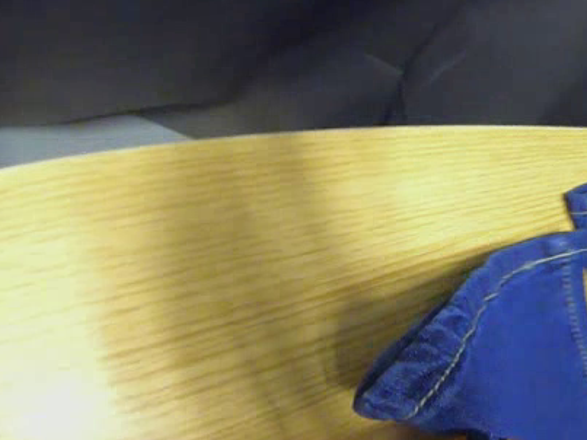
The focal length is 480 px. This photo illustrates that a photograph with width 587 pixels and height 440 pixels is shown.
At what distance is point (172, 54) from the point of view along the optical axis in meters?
0.668

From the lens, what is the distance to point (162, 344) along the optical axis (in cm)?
14.6

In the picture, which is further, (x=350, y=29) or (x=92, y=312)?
(x=350, y=29)

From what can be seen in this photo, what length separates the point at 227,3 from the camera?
570mm

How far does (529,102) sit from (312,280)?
24.97 inches

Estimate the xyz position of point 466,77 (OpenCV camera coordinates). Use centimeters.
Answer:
(25.6, -26.1, 67.1)

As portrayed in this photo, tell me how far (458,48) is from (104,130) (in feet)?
2.092

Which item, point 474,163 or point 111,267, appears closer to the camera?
point 111,267

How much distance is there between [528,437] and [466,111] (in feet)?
2.152

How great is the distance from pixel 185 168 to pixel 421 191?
10.5 centimetres

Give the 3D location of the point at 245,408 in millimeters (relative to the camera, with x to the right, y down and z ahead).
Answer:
(-21, 69, 147)

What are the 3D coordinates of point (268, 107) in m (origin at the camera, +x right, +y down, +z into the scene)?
(-0.061, -0.246, 0.901)

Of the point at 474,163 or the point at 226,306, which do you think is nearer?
the point at 226,306

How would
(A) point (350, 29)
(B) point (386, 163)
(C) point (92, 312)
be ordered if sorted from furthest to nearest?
1. (A) point (350, 29)
2. (B) point (386, 163)
3. (C) point (92, 312)

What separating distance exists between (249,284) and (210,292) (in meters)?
0.015

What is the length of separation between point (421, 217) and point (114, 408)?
152 millimetres

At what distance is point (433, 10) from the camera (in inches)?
24.58

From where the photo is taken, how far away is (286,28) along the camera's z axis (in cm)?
67.6

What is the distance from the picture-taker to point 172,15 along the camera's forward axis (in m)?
0.562

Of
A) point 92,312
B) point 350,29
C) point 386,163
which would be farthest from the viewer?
point 350,29

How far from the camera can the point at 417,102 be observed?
2.457 feet

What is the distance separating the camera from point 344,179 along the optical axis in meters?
0.192

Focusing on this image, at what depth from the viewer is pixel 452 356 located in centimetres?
16.3
